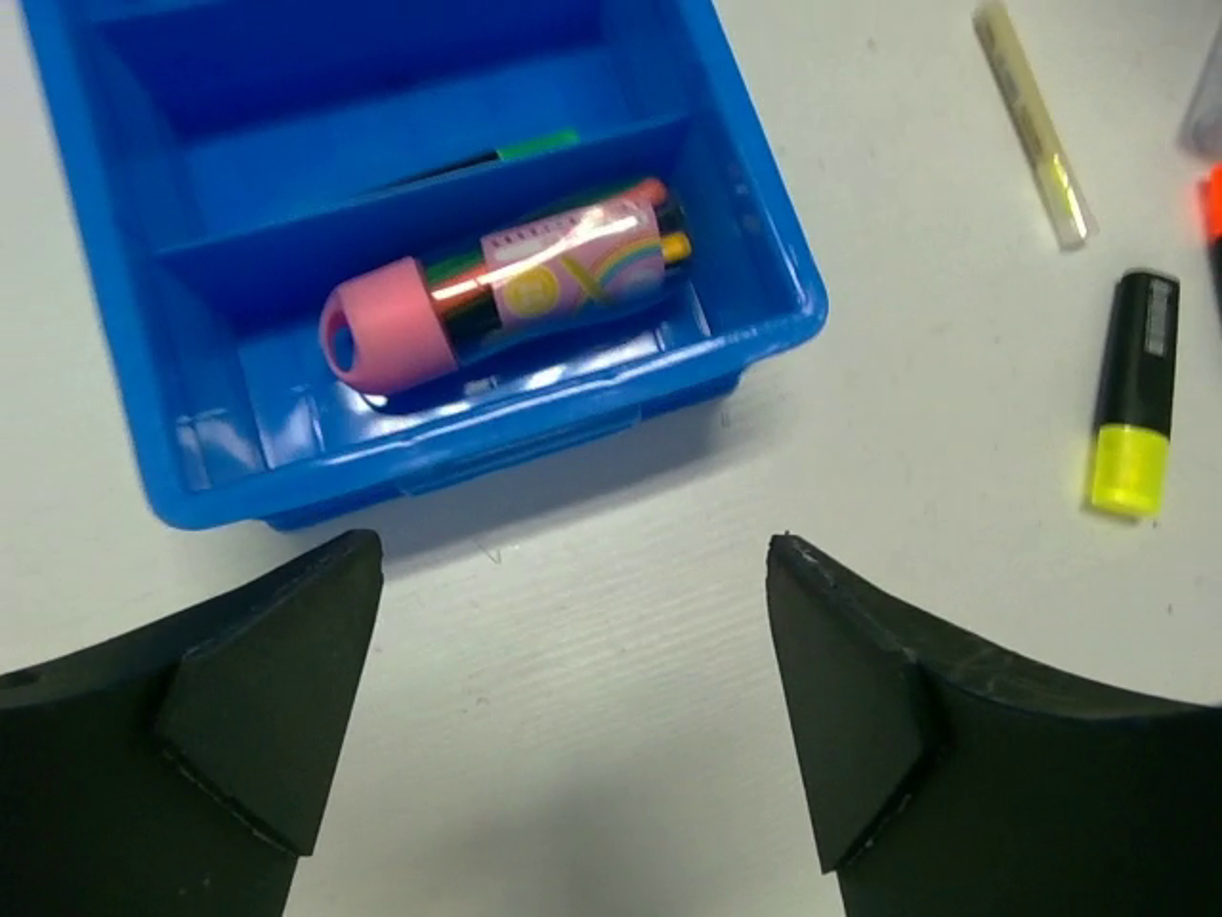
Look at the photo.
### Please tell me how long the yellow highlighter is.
approx. 10.7 cm

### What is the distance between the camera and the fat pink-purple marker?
approx. 25.4 cm

